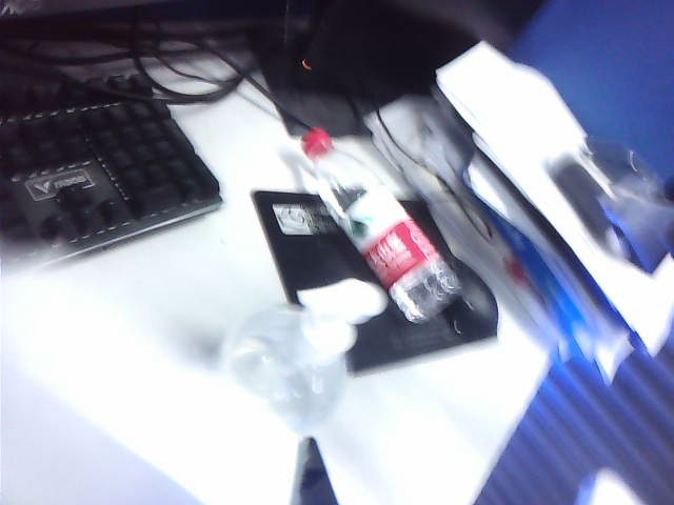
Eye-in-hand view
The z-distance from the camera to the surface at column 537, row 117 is 25 in.
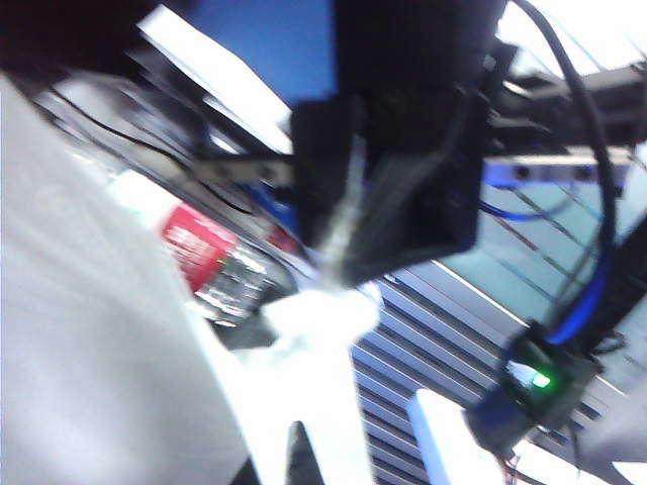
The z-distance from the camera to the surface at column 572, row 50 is 30 in.
